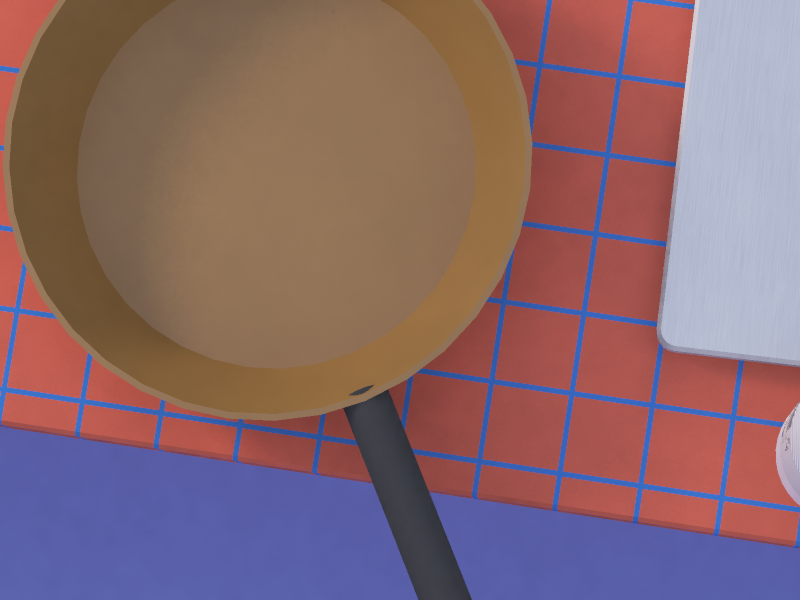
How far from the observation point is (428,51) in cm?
146.3

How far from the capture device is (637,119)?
4.780 feet

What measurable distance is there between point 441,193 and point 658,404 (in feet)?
0.457

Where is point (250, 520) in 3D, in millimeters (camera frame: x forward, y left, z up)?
(2065, 98, -144)

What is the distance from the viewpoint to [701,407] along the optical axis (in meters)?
1.441

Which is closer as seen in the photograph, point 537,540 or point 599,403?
point 599,403

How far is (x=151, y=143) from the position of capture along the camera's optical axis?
4.812 feet

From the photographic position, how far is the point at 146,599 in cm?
206.3

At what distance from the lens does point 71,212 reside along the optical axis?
1.459 m

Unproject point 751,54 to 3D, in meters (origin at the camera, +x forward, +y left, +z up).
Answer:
(1.443, -0.161, 0.112)

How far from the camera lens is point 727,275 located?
1.433m

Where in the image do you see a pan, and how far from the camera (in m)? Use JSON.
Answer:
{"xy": [274, 207], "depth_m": 1.460}

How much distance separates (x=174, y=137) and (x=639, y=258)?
223 millimetres

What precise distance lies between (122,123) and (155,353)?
112mm

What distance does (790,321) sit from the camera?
4.688ft

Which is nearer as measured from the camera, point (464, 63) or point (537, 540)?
point (464, 63)

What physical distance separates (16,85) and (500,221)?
228mm
